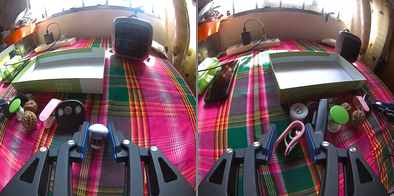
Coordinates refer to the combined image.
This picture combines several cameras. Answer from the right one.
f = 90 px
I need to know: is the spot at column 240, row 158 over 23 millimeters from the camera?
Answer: Yes
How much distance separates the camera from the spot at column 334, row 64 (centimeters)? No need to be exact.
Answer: Roughly 30 centimeters
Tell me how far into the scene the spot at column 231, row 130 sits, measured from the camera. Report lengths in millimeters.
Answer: Roughly 118 millimeters
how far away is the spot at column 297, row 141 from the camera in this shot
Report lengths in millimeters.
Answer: Roughly 115 millimeters
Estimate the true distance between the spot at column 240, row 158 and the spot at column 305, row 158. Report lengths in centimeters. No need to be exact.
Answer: Roughly 9 centimeters
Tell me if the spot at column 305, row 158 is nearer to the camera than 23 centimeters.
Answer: Yes
